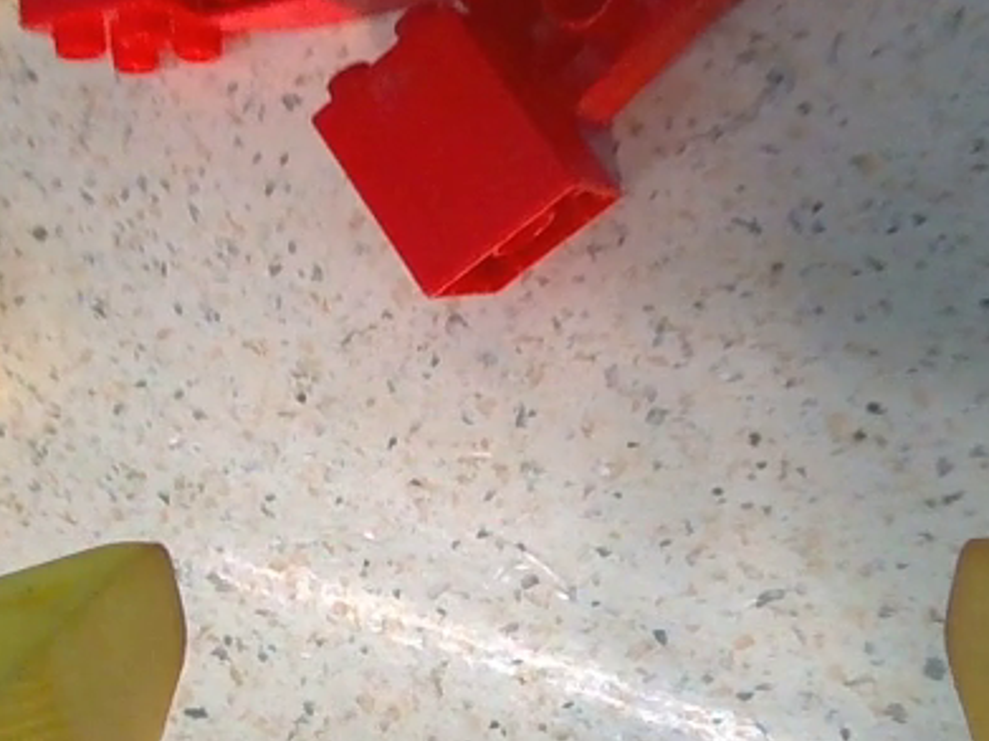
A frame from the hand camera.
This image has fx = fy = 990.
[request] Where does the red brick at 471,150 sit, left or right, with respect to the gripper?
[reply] left
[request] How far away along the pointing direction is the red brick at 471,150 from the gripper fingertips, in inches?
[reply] 3.2
